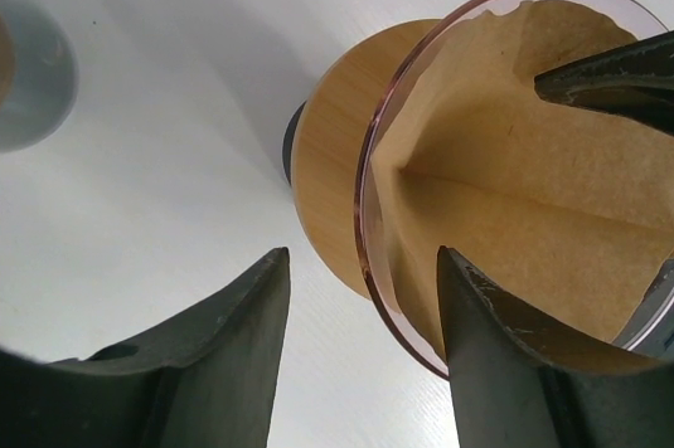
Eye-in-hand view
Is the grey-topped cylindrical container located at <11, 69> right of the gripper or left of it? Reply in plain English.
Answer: Left!
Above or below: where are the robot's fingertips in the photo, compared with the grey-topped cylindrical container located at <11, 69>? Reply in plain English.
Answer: The robot's fingertips appear below the grey-topped cylindrical container located at <11, 69> in the photo.
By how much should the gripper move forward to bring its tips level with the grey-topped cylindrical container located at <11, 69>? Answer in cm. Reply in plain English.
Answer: Still 9.4 cm.
